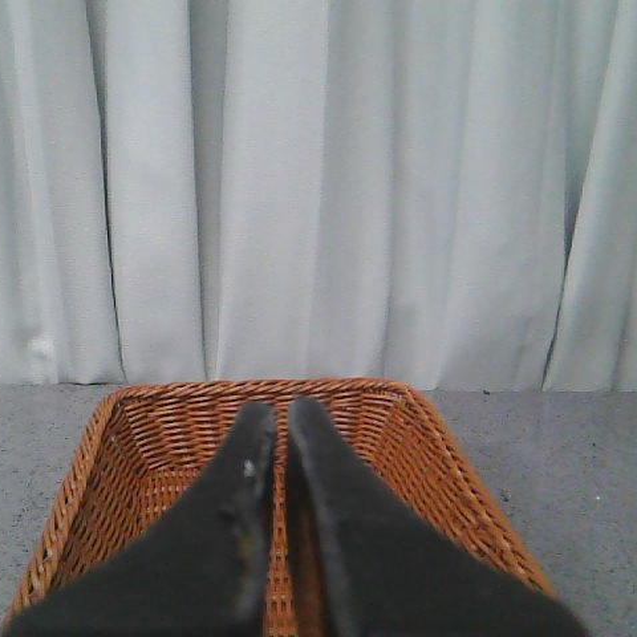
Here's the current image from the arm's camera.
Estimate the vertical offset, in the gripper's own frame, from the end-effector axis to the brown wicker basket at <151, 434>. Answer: down: 202 mm
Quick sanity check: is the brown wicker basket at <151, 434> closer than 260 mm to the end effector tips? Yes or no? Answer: no
